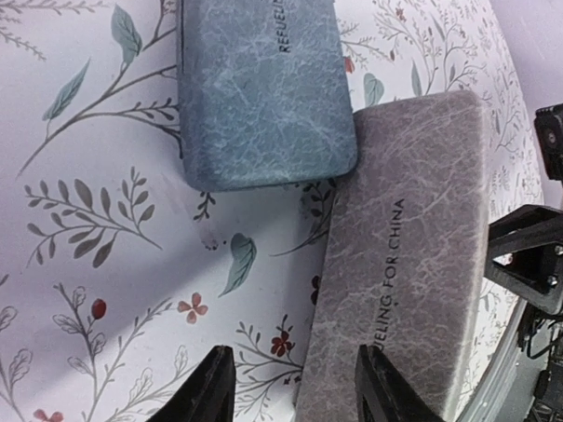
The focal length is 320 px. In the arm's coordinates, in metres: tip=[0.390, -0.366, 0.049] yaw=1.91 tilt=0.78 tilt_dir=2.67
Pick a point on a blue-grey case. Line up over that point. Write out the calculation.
Blue-grey case: pixel (267, 120)
Going straight down, the gripper lands at: (235, 323)
Error right in the picture ≈ -0.004 m
Error up in the picture ≈ 0.078 m
Picture right, in the arm's axes = (cos(yaw), sin(yaw)) = (cos(1.91), sin(1.91)) = (-0.333, 0.943)
Picture up, in the arm's axes = (-sin(yaw), cos(yaw)) = (-0.943, -0.333)
Move = error right × picture right + error up × picture up = -0.004 × (-0.333, 0.943) + 0.078 × (-0.943, -0.333) = (-0.072, -0.030) m
Target = tip + move = (0.390, -0.366) + (-0.072, -0.030) = (0.318, -0.396) m
Distance to move = √((-0.072)² + (-0.030)²) = 0.078 m
Lined up already (within 0.02 m)? 0.078 ≥ 0.02, so no
